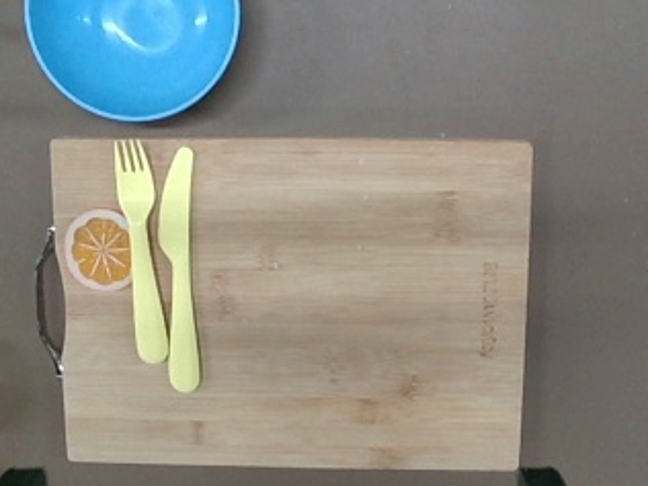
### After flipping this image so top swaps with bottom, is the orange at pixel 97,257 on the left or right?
Left.

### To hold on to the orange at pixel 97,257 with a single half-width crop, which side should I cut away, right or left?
Right.

